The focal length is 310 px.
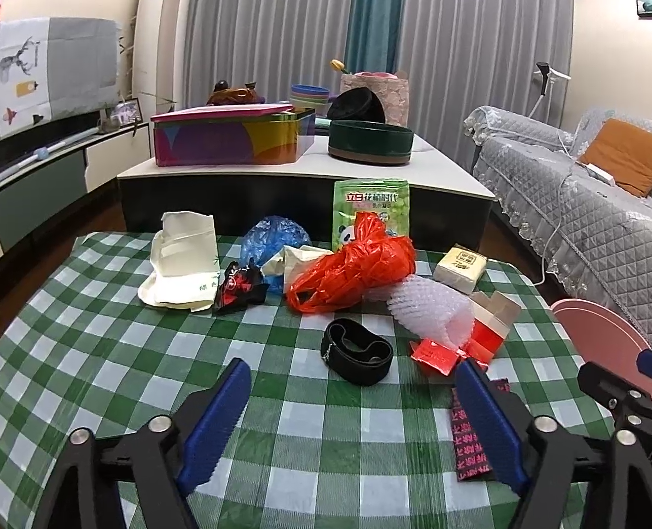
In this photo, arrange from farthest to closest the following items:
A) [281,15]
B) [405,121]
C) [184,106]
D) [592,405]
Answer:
[184,106] → [281,15] → [405,121] → [592,405]

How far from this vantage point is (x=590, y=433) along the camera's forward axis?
0.172m

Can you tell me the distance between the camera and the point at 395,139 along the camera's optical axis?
17.63 inches

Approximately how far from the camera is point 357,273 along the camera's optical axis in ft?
0.966

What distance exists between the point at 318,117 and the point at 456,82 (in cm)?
161.4

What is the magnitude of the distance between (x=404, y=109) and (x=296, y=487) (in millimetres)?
967

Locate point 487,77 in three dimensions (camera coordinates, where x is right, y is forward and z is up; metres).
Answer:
(1.127, 1.742, 1.382)

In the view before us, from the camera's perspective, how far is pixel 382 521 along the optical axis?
143mm

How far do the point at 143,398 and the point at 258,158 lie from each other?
0.345 meters

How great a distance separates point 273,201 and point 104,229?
1.264 meters

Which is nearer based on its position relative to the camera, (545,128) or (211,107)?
(211,107)

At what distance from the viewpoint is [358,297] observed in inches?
12.30

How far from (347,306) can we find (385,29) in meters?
2.103

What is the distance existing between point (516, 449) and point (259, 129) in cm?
44.6

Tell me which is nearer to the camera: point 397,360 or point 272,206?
point 397,360

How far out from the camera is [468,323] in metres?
0.235

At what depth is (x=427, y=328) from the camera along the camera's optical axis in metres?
0.243

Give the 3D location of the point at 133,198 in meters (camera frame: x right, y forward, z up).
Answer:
(-0.317, 0.435, 0.110)

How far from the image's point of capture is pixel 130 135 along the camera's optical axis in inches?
54.28

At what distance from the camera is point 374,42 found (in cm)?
167.2

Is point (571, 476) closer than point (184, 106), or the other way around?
point (571, 476)

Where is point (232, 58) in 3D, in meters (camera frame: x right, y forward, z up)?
(-0.702, 1.819, 1.474)

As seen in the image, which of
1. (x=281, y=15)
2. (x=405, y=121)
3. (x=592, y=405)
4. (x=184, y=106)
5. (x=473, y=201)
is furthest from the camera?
(x=184, y=106)
